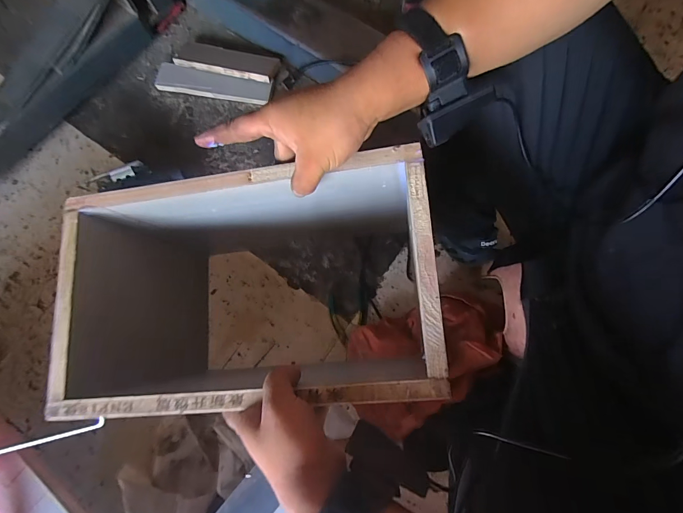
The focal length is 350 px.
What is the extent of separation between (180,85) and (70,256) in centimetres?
64.1

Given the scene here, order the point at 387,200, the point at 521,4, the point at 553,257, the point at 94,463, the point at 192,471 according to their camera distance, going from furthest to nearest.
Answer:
the point at 94,463
the point at 192,471
the point at 387,200
the point at 553,257
the point at 521,4

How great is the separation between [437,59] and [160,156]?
0.793 m

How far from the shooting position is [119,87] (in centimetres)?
90.4

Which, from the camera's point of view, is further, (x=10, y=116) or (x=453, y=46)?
(x=10, y=116)

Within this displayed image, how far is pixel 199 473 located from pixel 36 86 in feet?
2.835

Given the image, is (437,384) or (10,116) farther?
(10,116)

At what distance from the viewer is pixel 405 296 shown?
0.742 metres

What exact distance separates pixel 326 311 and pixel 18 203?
0.770 metres

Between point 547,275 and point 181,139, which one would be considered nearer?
point 547,275

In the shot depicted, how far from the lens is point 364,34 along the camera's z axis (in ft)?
2.833

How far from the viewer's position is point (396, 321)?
2.325ft

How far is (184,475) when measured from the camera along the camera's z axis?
2.076ft

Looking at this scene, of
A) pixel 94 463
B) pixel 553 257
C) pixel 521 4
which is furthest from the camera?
pixel 94 463

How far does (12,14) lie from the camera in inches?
38.83

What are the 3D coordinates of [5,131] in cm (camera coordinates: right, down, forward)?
(-70.9, -26.4, 79.5)

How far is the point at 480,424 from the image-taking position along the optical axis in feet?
1.705

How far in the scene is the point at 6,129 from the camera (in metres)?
0.793

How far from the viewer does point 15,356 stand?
0.786 meters

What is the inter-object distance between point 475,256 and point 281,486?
0.561m

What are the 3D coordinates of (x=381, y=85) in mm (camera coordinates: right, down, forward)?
(33, -137, 286)

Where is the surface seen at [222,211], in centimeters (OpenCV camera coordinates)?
(-14.1, -5.3, 43.3)

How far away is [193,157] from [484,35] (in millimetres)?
758
